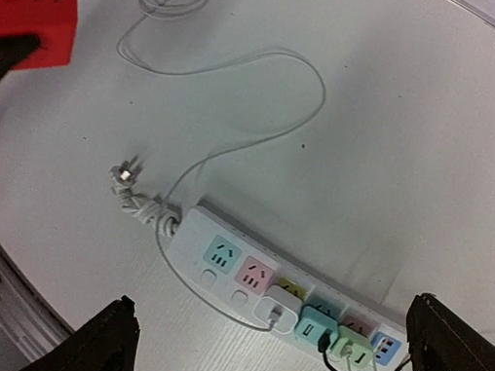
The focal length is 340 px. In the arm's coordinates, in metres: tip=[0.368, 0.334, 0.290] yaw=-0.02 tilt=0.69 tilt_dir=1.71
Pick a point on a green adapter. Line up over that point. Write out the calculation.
Green adapter: at (357, 345)
Spot straight below the gripper: (302, 251)
Gap right in the image: about 0.054 m
Gap up in the image: about -0.089 m
Image right, in the arm's axes = (cos(yaw), sin(yaw)) = (cos(-0.02), sin(-0.02)) = (1.000, -0.020)
Image up, in the arm's axes = (-sin(yaw), cos(yaw)) = (0.020, 1.000)
Move = gap right * image right + gap up * image up = 0.054 * (1.000, -0.020) + (-0.089) * (0.020, 1.000) = (0.052, -0.090) m
New position = tip + move = (0.368, 0.334) + (0.052, -0.090) = (0.420, 0.244) m
Length of the move = sqrt(0.052^2 + (-0.090)^2) = 0.104 m
Lined up already (within 0.02 m)? 0.104 >= 0.02, so no
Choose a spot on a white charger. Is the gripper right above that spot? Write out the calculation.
White charger: at (282, 307)
Spot straight below the gripper: (302, 251)
Gap right in the image: about -0.021 m
Gap up in the image: about -0.058 m
Image right, in the arm's axes = (cos(yaw), sin(yaw)) = (cos(-0.02), sin(-0.02)) = (1.000, -0.020)
Image up, in the arm's axes = (-sin(yaw), cos(yaw)) = (0.020, 1.000)
Move = gap right * image right + gap up * image up = -0.021 * (1.000, -0.020) + (-0.058) * (0.020, 1.000) = (-0.022, -0.058) m
New position = tip + move = (0.368, 0.334) + (-0.022, -0.058) = (0.346, 0.276) m
Length of the move = sqrt((-0.022)^2 + (-0.058)^2) = 0.062 m
Lined up (within 0.02 m)? 0.062 >= 0.02, so no
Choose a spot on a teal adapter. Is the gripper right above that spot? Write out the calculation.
Teal adapter: at (316, 325)
Spot straight below the gripper: (302, 251)
Gap right in the image: about 0.014 m
Gap up in the image: about -0.068 m
Image right, in the arm's axes = (cos(yaw), sin(yaw)) = (cos(-0.02), sin(-0.02)) = (1.000, -0.020)
Image up, in the arm's axes = (-sin(yaw), cos(yaw)) = (0.020, 1.000)
Move = gap right * image right + gap up * image up = 0.014 * (1.000, -0.020) + (-0.068) * (0.020, 1.000) = (0.013, -0.068) m
New position = tip + move = (0.368, 0.334) + (0.013, -0.068) = (0.381, 0.266) m
Length of the move = sqrt(0.013^2 + (-0.068)^2) = 0.069 m
Lined up (within 0.02 m)? 0.069 >= 0.02, so no
